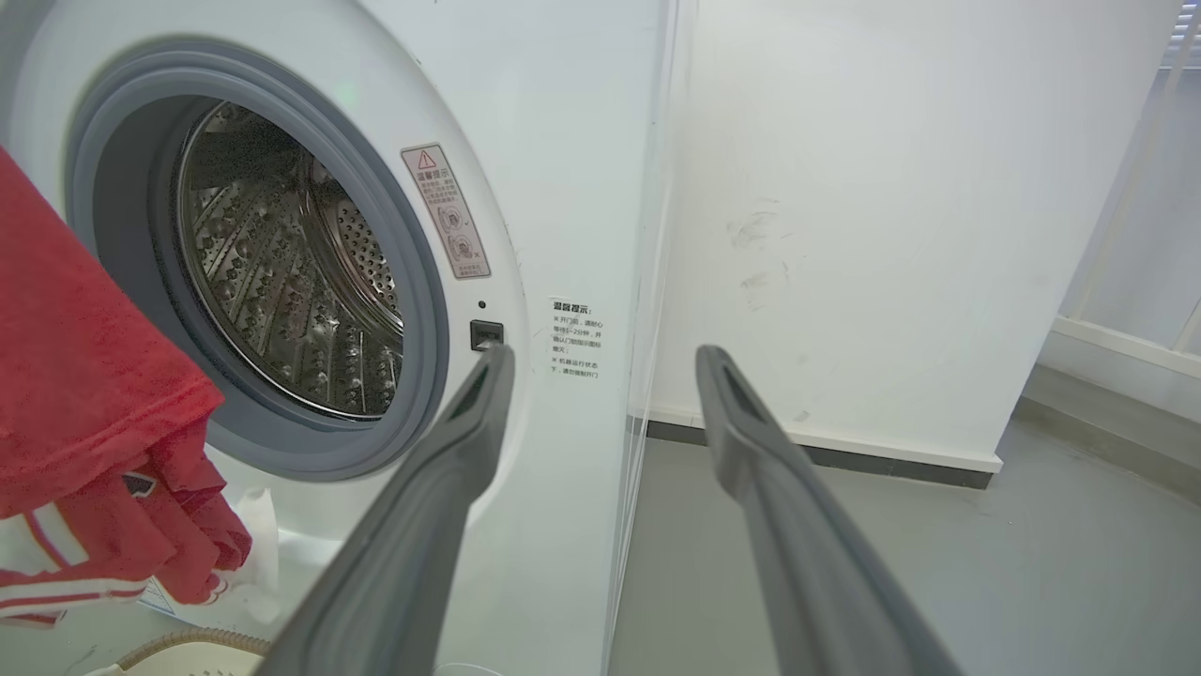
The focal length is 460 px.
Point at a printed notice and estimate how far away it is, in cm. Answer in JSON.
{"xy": [423, 158], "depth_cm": 27.3}
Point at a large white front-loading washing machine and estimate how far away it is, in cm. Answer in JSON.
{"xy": [357, 179], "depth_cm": 28.2}
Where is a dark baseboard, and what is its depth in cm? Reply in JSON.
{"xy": [661, 430], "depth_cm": 102.0}
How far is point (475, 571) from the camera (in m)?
0.381
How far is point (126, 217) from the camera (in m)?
0.378
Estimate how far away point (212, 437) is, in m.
0.416
